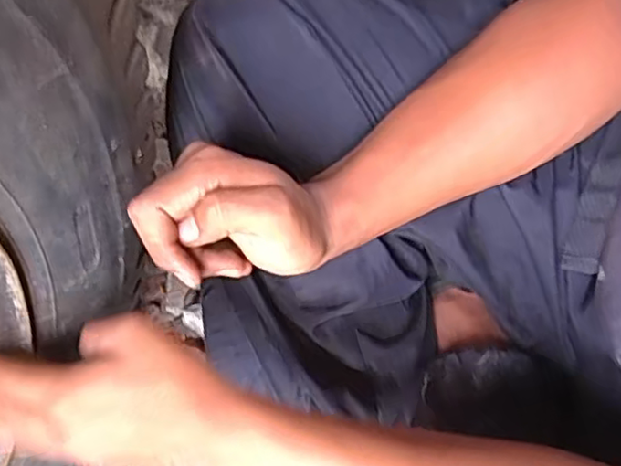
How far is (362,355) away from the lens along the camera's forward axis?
1.481ft

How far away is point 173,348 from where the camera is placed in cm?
36.3

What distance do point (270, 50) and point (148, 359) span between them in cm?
21.4

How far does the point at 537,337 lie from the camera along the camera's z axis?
0.49 m

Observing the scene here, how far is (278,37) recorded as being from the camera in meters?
0.44

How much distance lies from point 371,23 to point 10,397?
0.33m

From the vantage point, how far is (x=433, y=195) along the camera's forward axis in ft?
1.39

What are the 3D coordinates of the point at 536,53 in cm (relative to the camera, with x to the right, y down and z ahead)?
(13.3, -10.1, 40.5)

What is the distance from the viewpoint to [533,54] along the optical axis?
40.5 cm

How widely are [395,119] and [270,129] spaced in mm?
83

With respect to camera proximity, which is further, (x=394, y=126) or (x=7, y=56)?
(x=394, y=126)

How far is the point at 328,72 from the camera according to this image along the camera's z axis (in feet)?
1.46

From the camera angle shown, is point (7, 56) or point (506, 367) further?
point (506, 367)

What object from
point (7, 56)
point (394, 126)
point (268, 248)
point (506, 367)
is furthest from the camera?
point (506, 367)

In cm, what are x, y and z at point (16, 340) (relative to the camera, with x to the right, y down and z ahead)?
(-17.3, 6.6, 38.2)

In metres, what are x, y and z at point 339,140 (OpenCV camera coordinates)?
(0.019, -0.057, 0.448)

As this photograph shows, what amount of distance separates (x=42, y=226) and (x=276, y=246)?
120 mm

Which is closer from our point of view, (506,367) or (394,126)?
(394,126)

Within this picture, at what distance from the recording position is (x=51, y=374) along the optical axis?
35.2cm

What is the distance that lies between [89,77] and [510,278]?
0.33 meters

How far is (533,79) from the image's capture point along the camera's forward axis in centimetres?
40.7

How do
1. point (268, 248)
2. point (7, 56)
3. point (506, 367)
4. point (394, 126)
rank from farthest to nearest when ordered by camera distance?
point (506, 367), point (394, 126), point (268, 248), point (7, 56)

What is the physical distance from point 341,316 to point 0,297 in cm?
21.1
